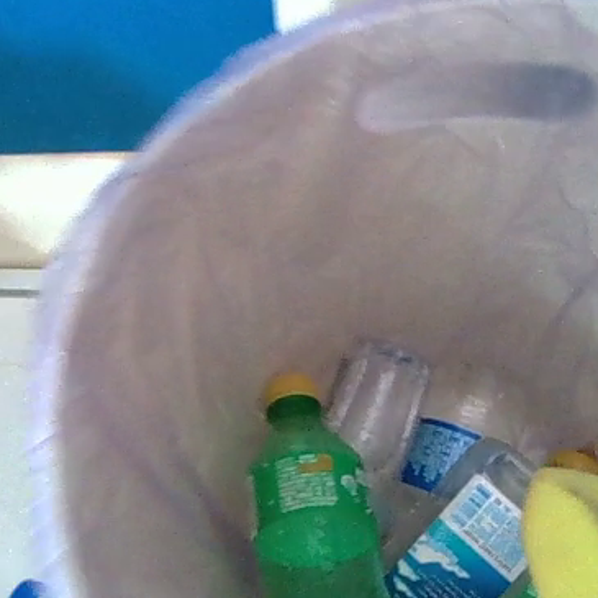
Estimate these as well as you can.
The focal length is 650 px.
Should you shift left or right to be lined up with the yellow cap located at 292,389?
Pretty sure it's right.
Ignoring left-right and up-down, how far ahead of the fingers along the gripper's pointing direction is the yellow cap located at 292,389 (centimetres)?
Around 22.9 centimetres forward.
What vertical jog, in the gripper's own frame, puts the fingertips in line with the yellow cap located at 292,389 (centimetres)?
Move 15.6 centimetres down.
